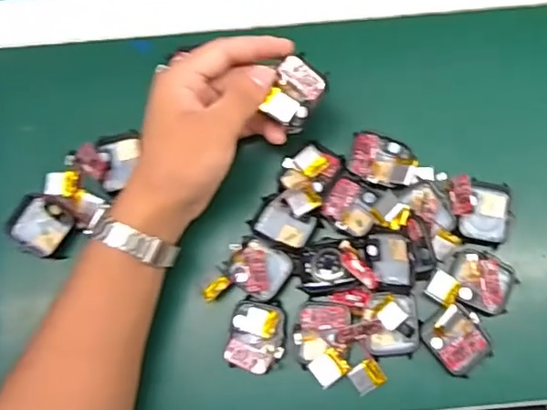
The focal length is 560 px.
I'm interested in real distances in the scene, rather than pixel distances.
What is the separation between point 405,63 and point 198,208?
0.22 m

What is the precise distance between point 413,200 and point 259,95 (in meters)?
0.12

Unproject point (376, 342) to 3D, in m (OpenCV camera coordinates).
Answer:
(0.071, 0.095, 0.376)

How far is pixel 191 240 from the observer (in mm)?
414

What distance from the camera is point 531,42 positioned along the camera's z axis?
0.43 metres

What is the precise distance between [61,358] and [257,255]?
0.437 feet

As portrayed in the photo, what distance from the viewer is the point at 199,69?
14.58 inches

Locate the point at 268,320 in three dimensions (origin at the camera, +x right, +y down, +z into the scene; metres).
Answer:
(-0.002, 0.079, 0.387)

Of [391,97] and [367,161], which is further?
[391,97]

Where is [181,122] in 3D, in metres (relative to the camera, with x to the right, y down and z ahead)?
(-0.054, -0.051, 0.361)

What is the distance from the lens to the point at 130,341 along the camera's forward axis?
379 millimetres

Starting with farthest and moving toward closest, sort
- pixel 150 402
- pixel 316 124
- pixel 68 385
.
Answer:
pixel 316 124
pixel 150 402
pixel 68 385

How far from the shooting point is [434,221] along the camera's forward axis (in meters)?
0.38

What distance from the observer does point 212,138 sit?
0.36 meters

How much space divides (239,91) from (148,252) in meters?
0.12

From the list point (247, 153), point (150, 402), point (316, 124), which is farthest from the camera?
point (316, 124)

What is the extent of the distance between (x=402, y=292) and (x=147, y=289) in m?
0.17

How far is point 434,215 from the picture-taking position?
1.254 ft

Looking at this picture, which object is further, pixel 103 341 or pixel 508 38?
pixel 508 38

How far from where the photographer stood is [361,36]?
462mm

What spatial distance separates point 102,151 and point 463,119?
29.3cm

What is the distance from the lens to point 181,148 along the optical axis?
35.7 centimetres

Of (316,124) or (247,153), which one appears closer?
(247,153)
